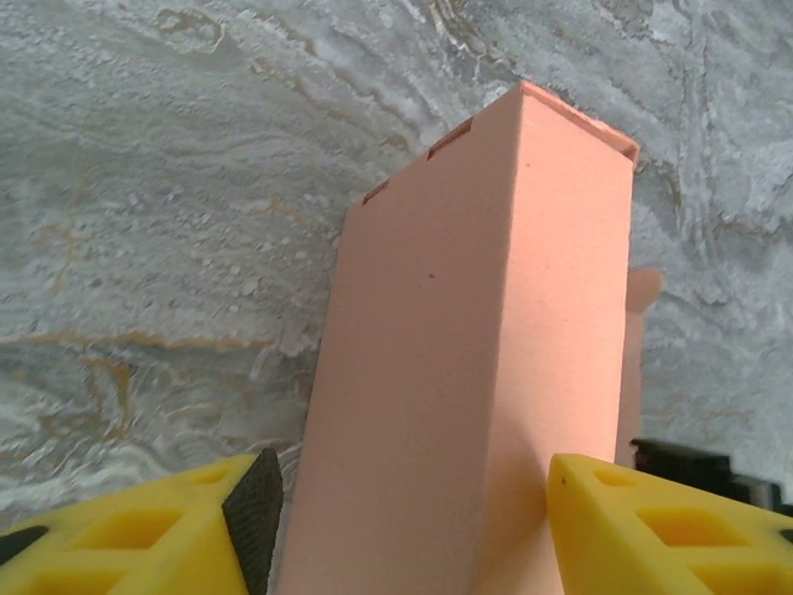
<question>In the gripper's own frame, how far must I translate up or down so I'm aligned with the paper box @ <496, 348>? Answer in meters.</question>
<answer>up: 0.023 meters</answer>
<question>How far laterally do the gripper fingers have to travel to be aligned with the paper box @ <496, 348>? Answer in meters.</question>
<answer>right: 0.016 meters</answer>
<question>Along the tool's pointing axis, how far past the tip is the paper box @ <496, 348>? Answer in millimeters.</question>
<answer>11 millimeters</answer>
